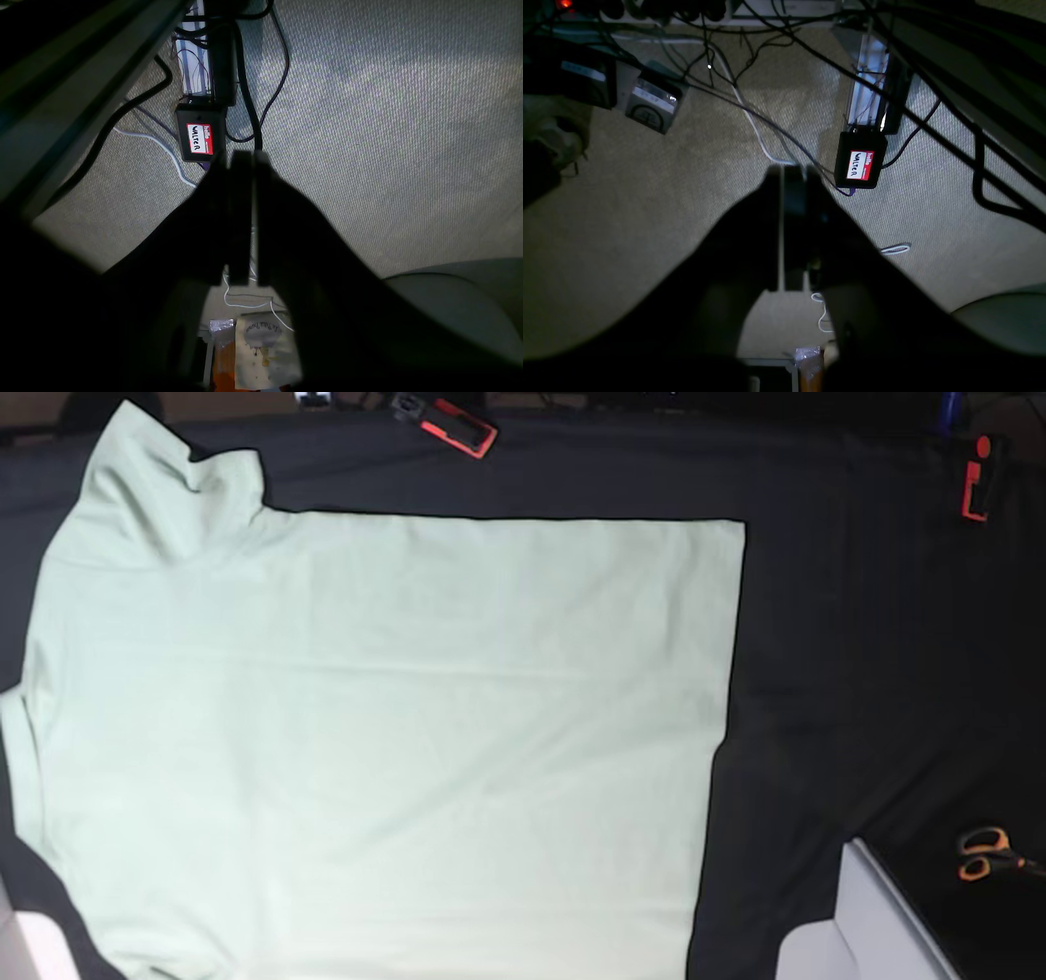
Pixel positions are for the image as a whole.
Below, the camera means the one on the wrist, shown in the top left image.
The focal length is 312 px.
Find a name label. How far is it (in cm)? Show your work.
Position in the image: (200, 140)
Opposite edges: (199, 123), (200, 153)
Size in the image = √((200 - 199)² + (153 - 123)²) = 30 px
Physical size ≈ 6.8 cm
Depth = focal length × physical size / size in the image = 312 × 6.8 / 30 = 70.7 cm
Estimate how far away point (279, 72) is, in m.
0.627
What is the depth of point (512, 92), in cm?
63.0
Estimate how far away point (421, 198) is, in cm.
83.7
